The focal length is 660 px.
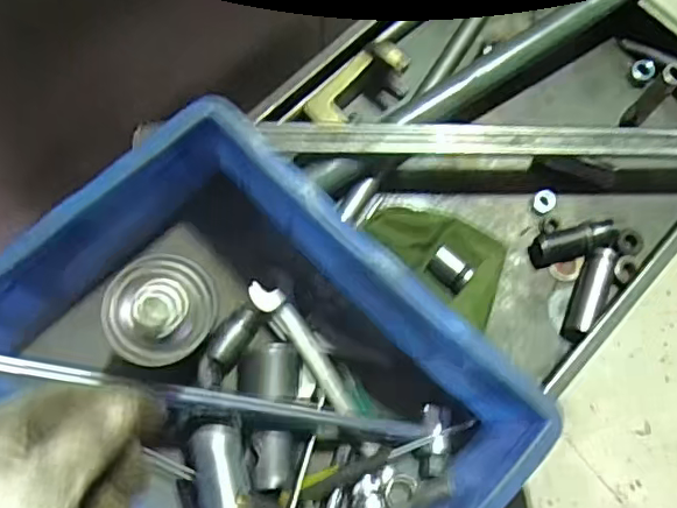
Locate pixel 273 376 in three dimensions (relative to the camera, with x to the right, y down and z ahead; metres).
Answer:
(-0.051, 0.096, 0.519)

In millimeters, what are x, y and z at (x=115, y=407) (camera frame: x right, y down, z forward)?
(-107, 74, 326)

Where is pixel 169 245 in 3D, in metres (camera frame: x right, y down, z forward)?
(-0.138, -0.007, 0.550)

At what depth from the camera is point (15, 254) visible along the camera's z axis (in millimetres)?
424

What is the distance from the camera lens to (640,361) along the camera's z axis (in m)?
1.295

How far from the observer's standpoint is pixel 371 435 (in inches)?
21.02

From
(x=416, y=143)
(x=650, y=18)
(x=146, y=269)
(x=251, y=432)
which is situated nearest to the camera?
(x=146, y=269)

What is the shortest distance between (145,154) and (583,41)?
0.454 meters

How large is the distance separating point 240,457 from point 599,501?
38.42 inches

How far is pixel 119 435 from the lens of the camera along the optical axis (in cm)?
32.1

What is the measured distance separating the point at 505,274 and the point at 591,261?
8.0 cm

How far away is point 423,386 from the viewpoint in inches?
21.65

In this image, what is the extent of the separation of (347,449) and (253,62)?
459 mm

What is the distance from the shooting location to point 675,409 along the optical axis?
1.267 metres

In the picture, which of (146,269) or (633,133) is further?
(633,133)

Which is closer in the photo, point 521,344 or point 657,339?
point 521,344

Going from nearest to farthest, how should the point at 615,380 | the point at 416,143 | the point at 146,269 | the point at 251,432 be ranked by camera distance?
the point at 146,269 < the point at 251,432 < the point at 416,143 < the point at 615,380

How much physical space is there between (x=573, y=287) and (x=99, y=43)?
52.0 cm

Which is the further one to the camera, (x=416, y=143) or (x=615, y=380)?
(x=615, y=380)

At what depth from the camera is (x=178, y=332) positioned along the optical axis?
1.305ft

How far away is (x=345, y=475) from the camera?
0.523 meters

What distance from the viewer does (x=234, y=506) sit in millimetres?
467

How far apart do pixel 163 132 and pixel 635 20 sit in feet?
1.615
